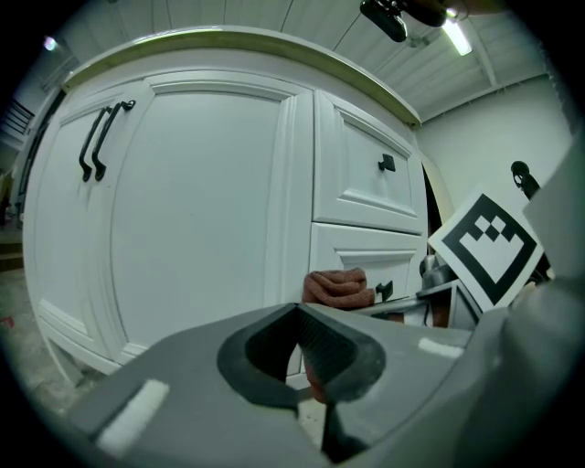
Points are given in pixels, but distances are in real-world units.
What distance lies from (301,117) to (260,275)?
0.212 meters

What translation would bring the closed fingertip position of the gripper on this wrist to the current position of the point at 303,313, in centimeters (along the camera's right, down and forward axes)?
(-0.1, 0.7, -1.5)

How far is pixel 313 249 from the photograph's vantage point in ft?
0.519

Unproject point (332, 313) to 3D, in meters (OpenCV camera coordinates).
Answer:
(0.027, 0.056, 0.086)

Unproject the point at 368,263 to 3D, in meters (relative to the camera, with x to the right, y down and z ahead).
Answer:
(0.115, 0.045, 0.193)

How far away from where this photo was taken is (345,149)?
179mm

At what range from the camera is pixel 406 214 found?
0.742 ft

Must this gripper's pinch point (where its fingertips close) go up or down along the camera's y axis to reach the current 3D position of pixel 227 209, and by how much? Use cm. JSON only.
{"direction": "up", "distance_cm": 7.9}

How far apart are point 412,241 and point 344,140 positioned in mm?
240

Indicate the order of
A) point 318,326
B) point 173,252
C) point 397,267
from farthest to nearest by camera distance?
1. point 397,267
2. point 173,252
3. point 318,326

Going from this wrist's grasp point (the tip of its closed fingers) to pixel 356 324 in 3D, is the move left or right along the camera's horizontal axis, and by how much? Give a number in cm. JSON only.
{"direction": "right", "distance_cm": 2.8}

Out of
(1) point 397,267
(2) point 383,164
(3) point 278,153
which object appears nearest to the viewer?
(3) point 278,153

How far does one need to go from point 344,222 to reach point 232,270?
145mm

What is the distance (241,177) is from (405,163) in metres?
0.341

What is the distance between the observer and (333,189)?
16.7 cm

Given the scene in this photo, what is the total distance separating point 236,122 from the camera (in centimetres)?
13.4

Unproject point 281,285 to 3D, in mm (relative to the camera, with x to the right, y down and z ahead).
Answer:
(-14, 57, 148)

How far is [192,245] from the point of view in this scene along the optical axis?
0.120m

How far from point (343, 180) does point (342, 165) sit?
2.2cm

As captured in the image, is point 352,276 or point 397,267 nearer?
point 352,276

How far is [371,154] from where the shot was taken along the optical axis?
20.2 cm

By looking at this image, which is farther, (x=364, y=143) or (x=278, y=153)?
(x=364, y=143)

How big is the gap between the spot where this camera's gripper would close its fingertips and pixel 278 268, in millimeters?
47

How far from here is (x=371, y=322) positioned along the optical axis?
0.223 ft

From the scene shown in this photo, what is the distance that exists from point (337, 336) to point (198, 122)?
0.243 m

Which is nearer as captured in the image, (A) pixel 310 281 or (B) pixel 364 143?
(A) pixel 310 281

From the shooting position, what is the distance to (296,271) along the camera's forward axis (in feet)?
0.501
